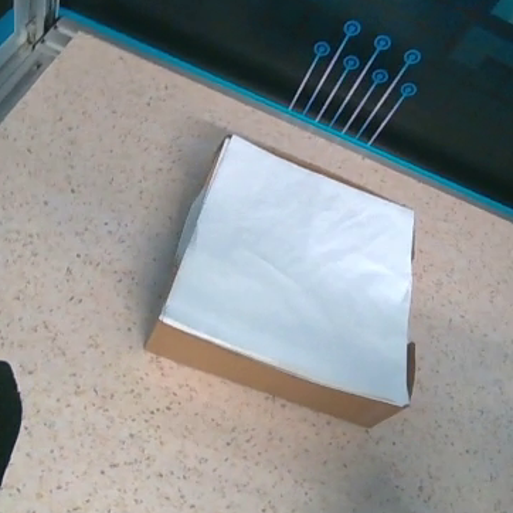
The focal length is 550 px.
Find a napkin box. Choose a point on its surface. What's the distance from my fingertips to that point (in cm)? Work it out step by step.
Where the fingertips would meet: at (282, 393), depth ≈ 9.3 cm
Napkin box: at (296, 277), depth ≈ 46.0 cm
Ahead = object depth - fingertip depth = 46.0 - 9.3 = 36.7 cm
Right of the fingertips ≈ 1.7 cm
Down from the fingertips ≈ 3.8 cm
Distance = √(ahead² + right² + down²) = √(36.7² + 1.7² + 3.8²) = 36.9 cm
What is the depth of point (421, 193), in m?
0.669
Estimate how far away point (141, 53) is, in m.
0.649
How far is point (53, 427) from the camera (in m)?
0.385
